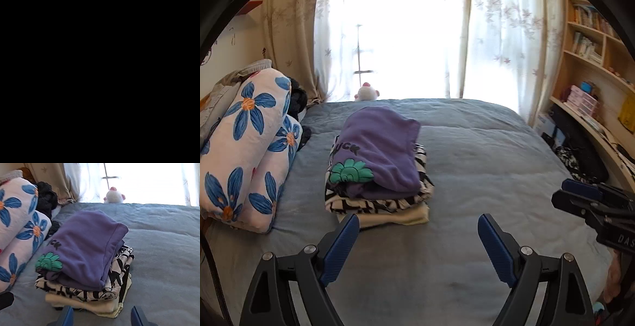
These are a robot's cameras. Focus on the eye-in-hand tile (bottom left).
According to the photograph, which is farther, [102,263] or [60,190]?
[60,190]

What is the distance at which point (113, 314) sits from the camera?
0.476 metres

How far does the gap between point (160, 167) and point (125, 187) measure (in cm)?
35.9

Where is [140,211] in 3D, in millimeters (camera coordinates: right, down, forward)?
(276, -232, 1027)

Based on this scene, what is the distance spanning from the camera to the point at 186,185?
3.089 ft

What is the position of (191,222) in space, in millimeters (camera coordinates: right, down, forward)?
(559, -155, 821)

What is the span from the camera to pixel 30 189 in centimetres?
77.3

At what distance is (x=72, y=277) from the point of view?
1.387ft

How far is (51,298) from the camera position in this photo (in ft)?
1.628

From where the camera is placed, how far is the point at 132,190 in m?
1.216

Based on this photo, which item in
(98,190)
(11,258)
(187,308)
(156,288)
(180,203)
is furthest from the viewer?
(98,190)

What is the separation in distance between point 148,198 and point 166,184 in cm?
20.8

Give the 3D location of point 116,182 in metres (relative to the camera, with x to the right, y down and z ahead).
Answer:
(0.142, -0.542, 1.238)

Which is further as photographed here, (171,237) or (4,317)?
(171,237)

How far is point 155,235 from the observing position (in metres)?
0.776

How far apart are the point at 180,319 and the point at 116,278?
0.260 m

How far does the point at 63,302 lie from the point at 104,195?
1.076 m

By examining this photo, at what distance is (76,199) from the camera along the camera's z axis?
136.9 centimetres

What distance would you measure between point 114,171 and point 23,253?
0.951m

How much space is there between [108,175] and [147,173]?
341 millimetres

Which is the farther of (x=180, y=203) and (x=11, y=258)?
(x=180, y=203)

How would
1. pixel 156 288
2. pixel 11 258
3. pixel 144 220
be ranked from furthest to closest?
pixel 144 220, pixel 11 258, pixel 156 288

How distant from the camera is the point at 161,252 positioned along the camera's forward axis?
0.661 m
